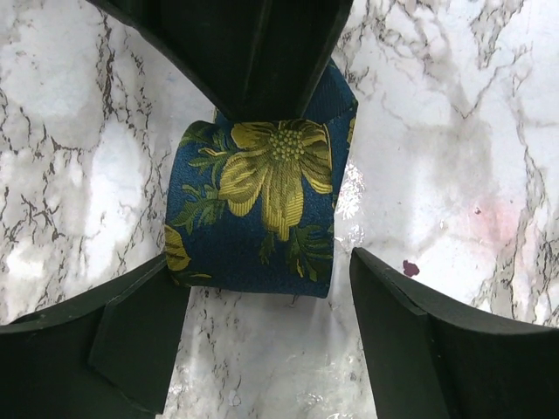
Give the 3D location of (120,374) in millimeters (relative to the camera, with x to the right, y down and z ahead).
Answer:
(-41, 41, 86)

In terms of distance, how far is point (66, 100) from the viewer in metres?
0.163

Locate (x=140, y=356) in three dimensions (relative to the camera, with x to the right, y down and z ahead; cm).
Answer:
(-4.1, 4.1, 9.7)

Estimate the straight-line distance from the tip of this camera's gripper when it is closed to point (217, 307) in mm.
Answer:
37

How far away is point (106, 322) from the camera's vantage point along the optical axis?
79 millimetres

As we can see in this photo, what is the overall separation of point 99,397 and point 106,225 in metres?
0.097

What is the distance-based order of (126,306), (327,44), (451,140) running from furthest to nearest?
(451,140) > (327,44) > (126,306)

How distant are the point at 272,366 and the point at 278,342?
11 mm

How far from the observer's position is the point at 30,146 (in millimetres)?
159

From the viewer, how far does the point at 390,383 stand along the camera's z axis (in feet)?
0.283

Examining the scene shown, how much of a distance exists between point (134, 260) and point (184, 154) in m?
0.073

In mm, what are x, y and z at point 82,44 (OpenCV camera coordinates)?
(-98, -83, 166)

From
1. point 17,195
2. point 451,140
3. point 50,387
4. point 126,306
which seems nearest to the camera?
point 50,387

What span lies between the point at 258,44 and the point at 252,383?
0.144 metres

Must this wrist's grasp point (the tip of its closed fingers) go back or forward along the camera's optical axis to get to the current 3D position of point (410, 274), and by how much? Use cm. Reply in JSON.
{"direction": "forward", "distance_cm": 2.5}

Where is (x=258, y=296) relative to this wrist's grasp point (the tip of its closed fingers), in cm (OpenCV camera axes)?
(-0.5, 2.1, 1.5)

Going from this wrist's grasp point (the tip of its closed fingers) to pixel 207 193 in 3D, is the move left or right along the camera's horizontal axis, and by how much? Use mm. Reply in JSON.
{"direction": "left", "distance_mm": 17}

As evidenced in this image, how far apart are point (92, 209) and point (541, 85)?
252 mm

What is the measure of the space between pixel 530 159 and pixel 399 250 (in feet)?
0.310

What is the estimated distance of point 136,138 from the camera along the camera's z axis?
0.165 metres

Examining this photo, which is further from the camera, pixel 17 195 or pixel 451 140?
pixel 451 140

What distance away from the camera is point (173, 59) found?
113mm

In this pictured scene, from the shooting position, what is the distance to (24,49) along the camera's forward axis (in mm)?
163

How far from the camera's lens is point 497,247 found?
0.182 meters

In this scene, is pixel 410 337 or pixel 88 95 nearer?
pixel 410 337

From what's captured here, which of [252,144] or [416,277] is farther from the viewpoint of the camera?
[416,277]

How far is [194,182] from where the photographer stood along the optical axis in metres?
0.110
